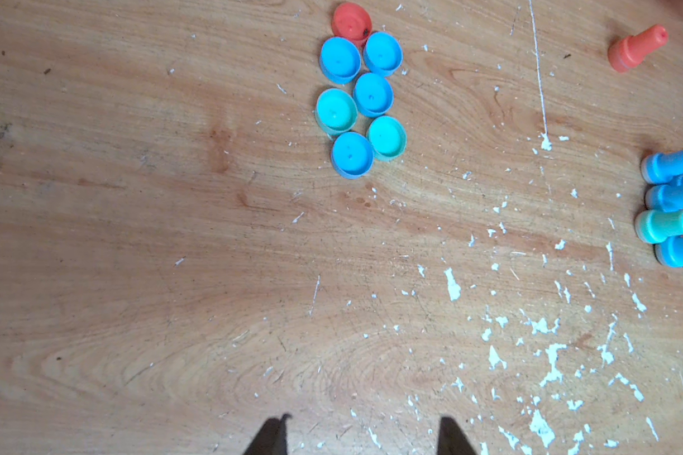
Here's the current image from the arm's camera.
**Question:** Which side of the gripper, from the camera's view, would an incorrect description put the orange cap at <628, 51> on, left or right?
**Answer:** Left.

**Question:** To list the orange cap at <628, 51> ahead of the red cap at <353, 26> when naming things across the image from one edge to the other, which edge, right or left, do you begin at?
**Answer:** Right.

